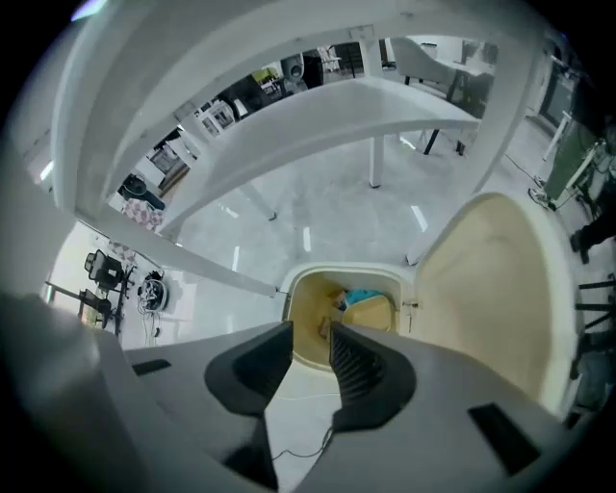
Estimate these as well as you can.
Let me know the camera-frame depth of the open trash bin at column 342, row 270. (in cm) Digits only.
28
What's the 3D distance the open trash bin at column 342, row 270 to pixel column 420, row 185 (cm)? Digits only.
85
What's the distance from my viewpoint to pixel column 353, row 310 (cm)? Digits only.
44
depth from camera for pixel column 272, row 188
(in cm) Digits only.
109
